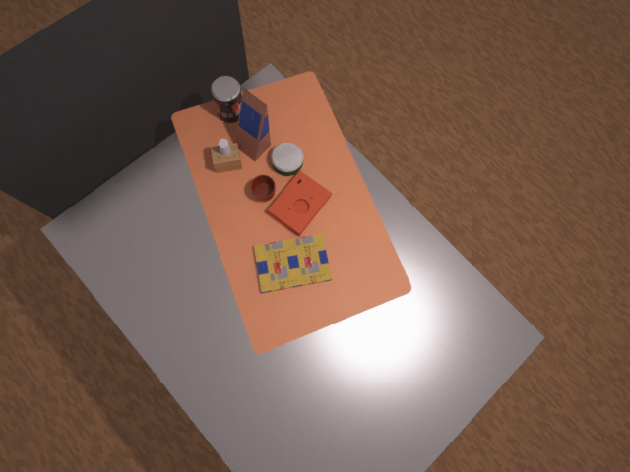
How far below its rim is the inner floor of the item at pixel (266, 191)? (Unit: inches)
1.6
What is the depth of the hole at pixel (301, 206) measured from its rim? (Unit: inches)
0.4
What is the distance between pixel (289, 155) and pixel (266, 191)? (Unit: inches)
4.3
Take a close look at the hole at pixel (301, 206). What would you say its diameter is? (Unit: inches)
1.6
